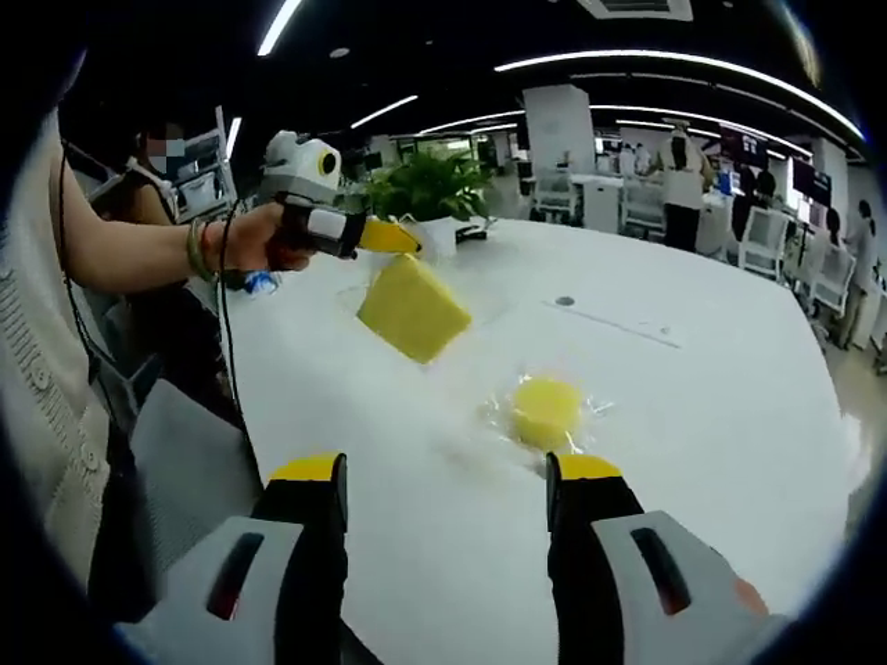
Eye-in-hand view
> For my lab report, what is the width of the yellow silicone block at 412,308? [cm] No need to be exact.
Roughly 9 cm.
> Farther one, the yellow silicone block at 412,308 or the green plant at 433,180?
The green plant.
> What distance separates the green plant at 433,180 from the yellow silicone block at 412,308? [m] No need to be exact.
Roughly 0.61 m.
